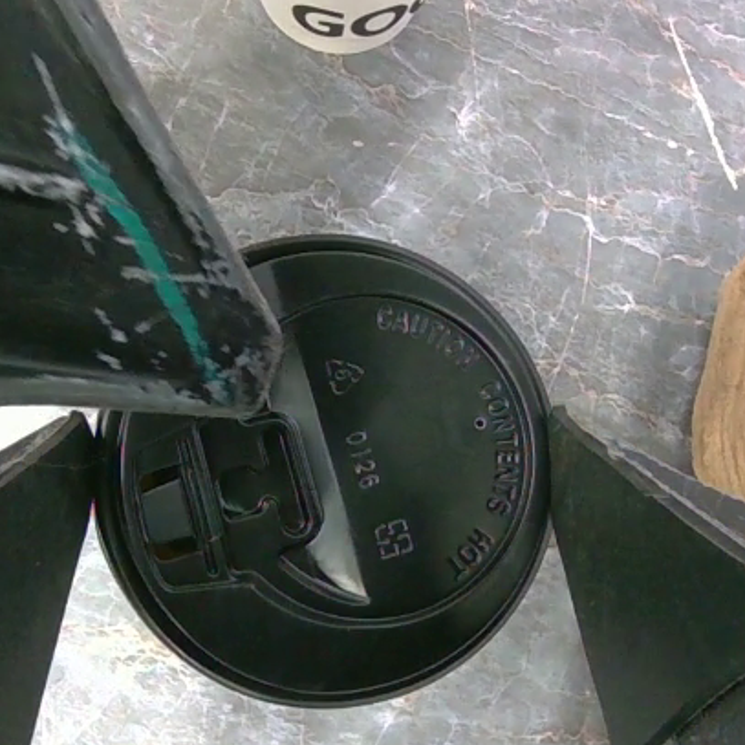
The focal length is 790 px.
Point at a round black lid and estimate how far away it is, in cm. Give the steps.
Pixel: (341, 467)
Edge pixels: (181, 657), (489, 306)
Span in the image = sqrt((489 - 181)^2 + (657 - 306)^2) = 467 px
True span ≈ 8.3 cm
Depth = focal length * true span / span in the image = 790 * 8.3 / 467 = 14.0 cm
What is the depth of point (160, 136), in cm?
8.2
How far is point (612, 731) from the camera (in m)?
0.116
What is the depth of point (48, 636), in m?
0.125
